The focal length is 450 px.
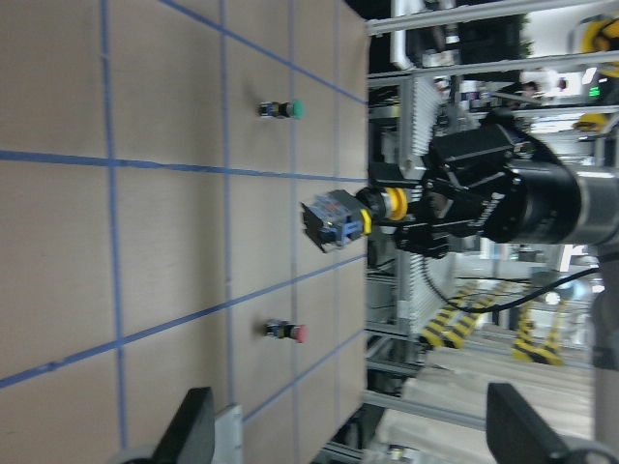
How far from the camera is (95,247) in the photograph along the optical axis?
526 millimetres

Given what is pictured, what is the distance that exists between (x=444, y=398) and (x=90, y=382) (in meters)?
1.086

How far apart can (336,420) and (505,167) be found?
85.2 cm

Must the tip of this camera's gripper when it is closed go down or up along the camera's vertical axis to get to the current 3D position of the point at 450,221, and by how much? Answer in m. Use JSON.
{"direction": "up", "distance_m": 0.067}

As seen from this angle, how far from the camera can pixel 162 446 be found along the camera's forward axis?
11.2 centimetres

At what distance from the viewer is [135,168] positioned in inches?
22.24

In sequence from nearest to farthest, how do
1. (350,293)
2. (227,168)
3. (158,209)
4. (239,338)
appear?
(158,209), (227,168), (239,338), (350,293)

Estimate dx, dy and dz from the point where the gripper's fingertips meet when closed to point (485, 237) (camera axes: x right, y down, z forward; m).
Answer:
(0.149, -0.053, 0.261)

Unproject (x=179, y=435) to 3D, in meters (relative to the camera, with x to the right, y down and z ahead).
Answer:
(-0.035, 0.053, 0.115)

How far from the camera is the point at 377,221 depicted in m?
0.448

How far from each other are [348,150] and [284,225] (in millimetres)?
291

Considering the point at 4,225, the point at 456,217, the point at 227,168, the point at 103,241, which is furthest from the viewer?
the point at 227,168

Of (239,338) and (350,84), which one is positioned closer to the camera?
(239,338)

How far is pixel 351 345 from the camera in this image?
1111 mm

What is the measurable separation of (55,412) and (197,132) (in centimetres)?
39.5

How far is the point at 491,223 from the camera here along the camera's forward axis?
0.412 metres

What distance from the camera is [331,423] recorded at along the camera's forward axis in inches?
41.23

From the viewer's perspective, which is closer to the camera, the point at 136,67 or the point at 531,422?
the point at 531,422

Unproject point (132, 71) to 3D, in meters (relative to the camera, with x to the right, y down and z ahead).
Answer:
(-0.224, -0.198, 0.551)

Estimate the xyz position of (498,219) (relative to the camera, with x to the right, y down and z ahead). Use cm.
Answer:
(16.7, -1.0, 40.6)

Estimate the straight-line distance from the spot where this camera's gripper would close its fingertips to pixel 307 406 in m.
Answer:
0.851

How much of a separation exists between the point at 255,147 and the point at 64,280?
37.4 centimetres

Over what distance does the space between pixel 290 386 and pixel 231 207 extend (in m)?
0.401

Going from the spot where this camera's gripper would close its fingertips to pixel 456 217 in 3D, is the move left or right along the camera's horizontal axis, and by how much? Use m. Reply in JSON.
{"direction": "right", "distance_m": 0.118}

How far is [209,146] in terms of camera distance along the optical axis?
670 millimetres

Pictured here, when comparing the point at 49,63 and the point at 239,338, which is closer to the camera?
the point at 49,63

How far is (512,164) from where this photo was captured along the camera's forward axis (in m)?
0.391
